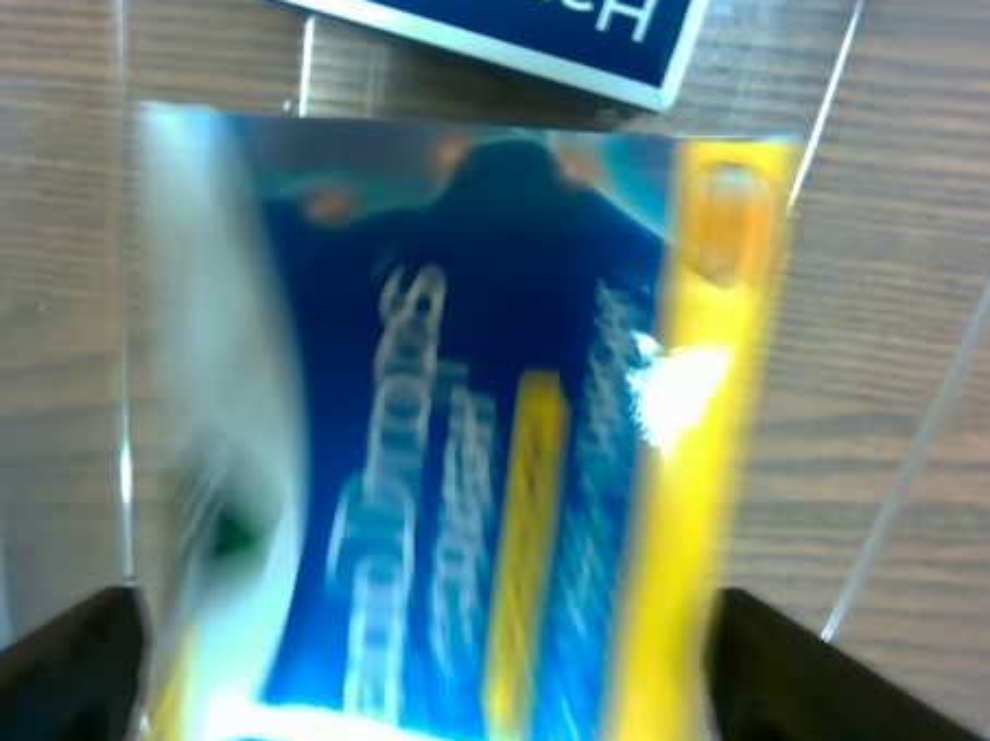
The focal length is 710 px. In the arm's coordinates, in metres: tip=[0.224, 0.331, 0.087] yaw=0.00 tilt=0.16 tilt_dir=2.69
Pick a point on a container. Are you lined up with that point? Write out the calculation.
Container: pixel (927, 527)
Where the gripper would land: (416, 607)
Gap right in the picture ≈ 0.117 m
Gap up in the picture ≈ -0.034 m (measured parallel to the ground, though from here the point appears above the landing spot)
Picture right, in the arm's axes = (cos(yaw), sin(yaw)) = (cos(0.00), sin(0.00)) = (1.000, 0.000)
Picture up, in the arm's axes = (-sin(yaw), cos(yaw)) = (0.000, 1.000)
Move = gap right × picture right + gap up × picture up = 0.117 × (1.000, 0.000) + (-0.034) × (0.000, 1.000) = (0.117, -0.034) m
Target = tip + move = (0.224, 0.331) + (0.117, -0.034) = (0.341, 0.297) m
Distance to move = √(0.117² + (-0.034)²) = 0.122 m
Lined up (within 0.02 m)? 0.122 ≥ 0.02, so no
